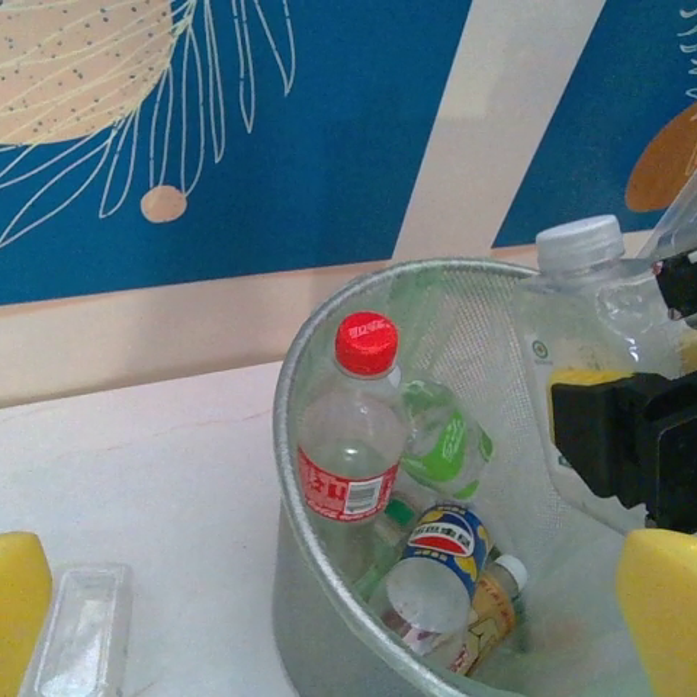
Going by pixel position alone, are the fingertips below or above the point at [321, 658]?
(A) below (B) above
B
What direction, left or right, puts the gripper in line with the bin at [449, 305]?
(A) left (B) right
B
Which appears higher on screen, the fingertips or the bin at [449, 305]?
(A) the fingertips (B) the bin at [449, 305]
B
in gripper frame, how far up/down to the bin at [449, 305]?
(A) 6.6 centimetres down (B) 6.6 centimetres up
A
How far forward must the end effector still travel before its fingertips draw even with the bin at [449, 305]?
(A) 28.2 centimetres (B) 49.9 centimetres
A
